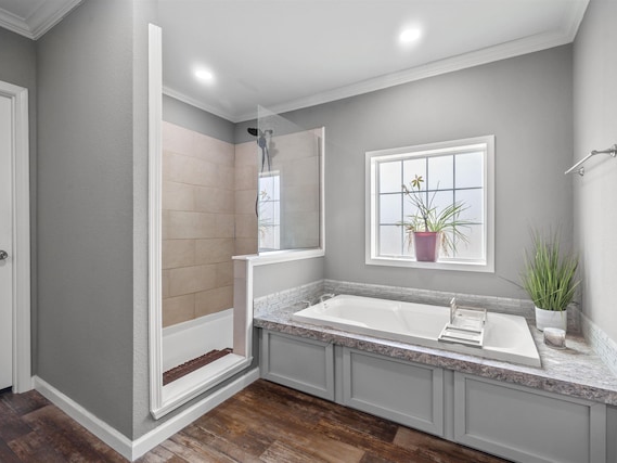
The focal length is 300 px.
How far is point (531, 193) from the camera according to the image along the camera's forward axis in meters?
2.14

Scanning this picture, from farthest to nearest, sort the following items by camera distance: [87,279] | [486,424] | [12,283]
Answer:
1. [12,283]
2. [87,279]
3. [486,424]

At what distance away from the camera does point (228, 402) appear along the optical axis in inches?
79.9

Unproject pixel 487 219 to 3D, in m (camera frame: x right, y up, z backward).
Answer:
(1.45, 0.10, -2.32)

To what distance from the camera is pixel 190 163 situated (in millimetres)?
3261

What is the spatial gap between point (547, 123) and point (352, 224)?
1.71m

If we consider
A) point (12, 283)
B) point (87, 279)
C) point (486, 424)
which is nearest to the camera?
point (486, 424)

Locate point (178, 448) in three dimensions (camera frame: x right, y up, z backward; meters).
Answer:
(-0.69, -1.16, -1.62)

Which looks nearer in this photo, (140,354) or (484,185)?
(140,354)

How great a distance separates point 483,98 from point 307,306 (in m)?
2.24

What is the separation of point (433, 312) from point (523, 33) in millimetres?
2138

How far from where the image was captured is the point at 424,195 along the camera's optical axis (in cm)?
265

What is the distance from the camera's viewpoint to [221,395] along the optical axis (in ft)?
6.67

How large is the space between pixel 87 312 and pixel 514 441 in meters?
2.42

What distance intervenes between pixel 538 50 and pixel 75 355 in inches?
147

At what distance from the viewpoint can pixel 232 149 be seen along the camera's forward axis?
149 inches

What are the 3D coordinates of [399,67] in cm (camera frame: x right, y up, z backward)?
(79, 141, -252)

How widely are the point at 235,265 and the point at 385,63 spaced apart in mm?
2058

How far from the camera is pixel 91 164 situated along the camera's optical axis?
5.78 ft

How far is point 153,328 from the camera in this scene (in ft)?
5.23

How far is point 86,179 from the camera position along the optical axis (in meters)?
1.80

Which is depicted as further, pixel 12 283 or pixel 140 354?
pixel 12 283

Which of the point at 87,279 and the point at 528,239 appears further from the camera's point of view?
the point at 528,239
